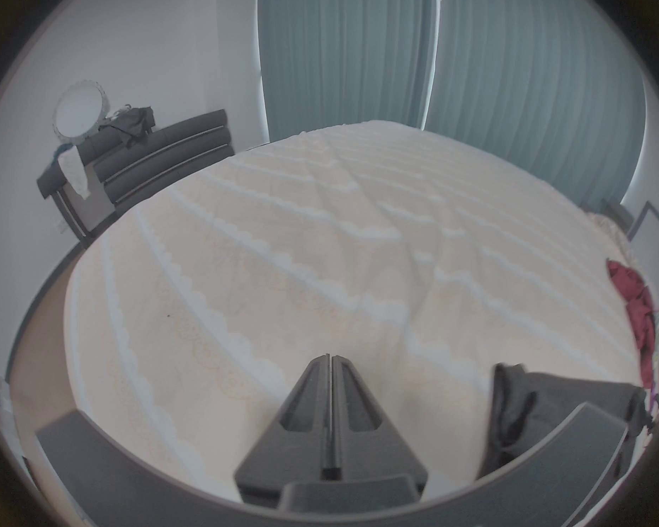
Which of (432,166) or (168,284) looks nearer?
(168,284)

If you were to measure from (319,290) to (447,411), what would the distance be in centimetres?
12.4

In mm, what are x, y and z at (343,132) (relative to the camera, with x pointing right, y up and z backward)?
(49, 463, -569)

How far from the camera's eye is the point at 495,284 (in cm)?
14.8

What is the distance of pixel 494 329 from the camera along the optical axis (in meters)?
0.12

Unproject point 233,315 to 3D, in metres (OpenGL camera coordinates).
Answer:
(-0.072, -0.039, -0.125)

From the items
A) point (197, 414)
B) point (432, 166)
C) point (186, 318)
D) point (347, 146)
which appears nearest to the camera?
point (197, 414)

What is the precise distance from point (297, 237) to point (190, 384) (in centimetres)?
15.5

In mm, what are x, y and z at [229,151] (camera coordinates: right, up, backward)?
(-970, 1092, -1490)

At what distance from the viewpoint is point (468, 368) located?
10.0cm

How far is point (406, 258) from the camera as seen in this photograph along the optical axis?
162 mm

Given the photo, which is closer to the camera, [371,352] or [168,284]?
[371,352]

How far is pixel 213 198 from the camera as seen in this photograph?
24.6cm

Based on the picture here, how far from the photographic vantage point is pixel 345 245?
17.8 cm

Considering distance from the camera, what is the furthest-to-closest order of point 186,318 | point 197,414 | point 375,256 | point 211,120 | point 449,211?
1. point 211,120
2. point 449,211
3. point 375,256
4. point 186,318
5. point 197,414

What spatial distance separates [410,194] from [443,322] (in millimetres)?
205

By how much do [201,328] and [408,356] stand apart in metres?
0.15

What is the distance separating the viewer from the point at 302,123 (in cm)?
157.1

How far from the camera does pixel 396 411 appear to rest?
87mm

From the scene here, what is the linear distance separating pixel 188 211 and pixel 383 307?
0.932ft

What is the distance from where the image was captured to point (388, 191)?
0.856 ft

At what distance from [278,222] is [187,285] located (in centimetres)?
11.4

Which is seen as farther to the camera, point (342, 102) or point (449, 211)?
point (342, 102)
